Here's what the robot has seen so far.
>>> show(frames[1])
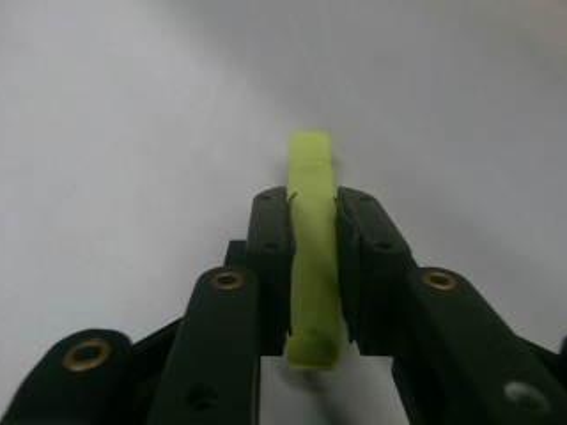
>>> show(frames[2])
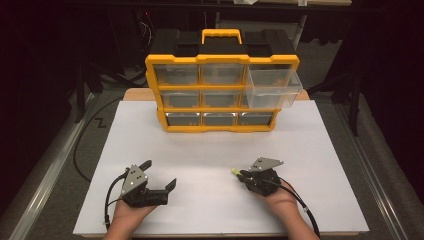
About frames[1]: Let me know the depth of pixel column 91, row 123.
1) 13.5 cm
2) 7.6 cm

1

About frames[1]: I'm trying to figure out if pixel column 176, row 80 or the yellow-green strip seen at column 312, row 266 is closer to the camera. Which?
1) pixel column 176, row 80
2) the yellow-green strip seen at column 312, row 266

2

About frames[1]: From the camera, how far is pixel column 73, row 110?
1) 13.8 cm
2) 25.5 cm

1

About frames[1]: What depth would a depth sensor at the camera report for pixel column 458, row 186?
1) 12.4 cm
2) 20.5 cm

1

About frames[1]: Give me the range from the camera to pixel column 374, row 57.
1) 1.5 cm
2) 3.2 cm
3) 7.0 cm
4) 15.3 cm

4

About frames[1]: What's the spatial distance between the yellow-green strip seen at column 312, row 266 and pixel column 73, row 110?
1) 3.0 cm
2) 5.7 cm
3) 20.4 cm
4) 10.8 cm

4

